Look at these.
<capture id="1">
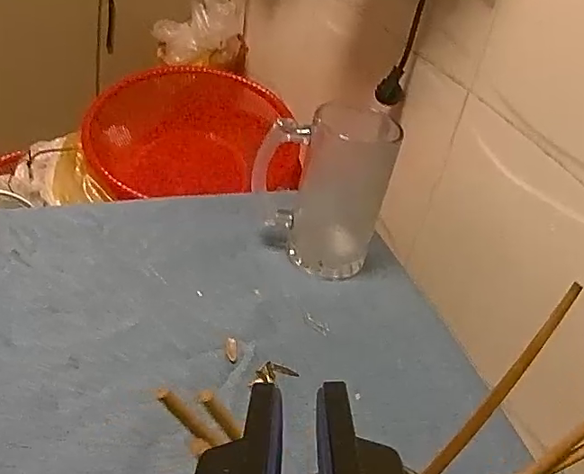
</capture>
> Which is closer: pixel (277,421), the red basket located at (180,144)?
pixel (277,421)
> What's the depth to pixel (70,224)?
51.8 centimeters
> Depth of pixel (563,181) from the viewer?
48.9 centimeters
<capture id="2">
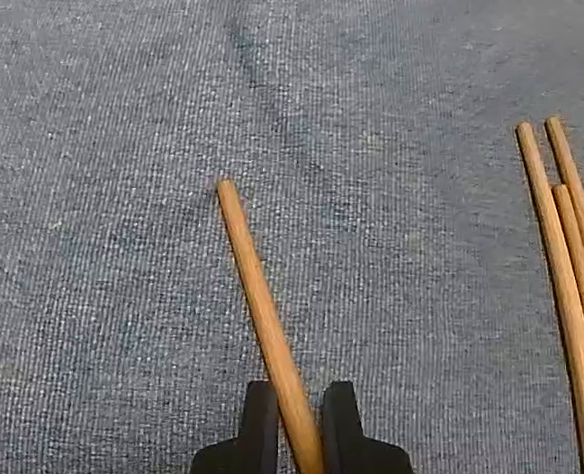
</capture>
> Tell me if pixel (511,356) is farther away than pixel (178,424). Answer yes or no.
yes
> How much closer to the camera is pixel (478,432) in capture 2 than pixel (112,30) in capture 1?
117.3 centimeters
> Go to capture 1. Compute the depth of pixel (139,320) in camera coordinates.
44.0 centimeters
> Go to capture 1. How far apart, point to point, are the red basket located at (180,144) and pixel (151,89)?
11.1 centimeters
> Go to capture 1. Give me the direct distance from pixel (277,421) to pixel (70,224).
46.8 centimeters
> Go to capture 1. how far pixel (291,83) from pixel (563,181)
67.4 centimeters
